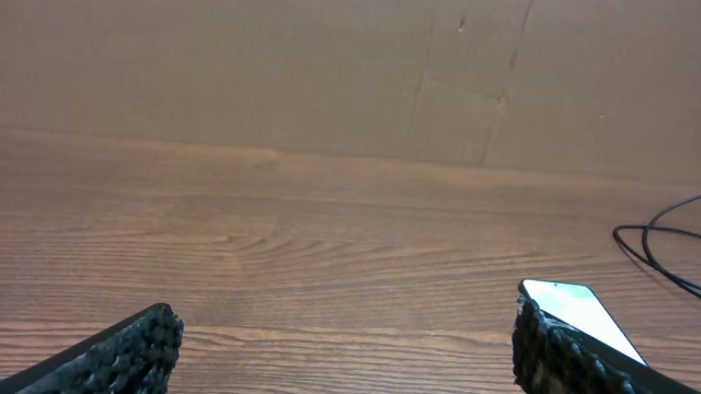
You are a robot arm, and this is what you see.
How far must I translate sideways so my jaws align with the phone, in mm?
217 to the right

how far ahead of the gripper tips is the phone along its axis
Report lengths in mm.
202

